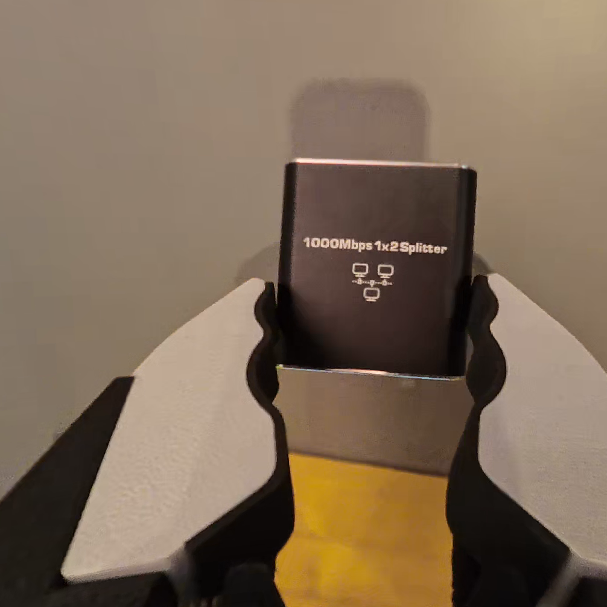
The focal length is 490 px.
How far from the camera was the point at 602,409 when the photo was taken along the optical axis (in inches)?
3.04

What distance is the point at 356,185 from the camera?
0.130 metres

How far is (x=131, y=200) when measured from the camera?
0.703ft

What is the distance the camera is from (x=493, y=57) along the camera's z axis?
5.94 inches

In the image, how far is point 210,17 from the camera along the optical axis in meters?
0.174

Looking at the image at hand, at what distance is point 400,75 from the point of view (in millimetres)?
162

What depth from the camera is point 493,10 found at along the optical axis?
0.477ft

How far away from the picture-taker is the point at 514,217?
0.558ft

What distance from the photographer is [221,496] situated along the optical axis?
2.81 inches

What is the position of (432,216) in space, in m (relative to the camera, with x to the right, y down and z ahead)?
(0.035, -0.023, 0.125)
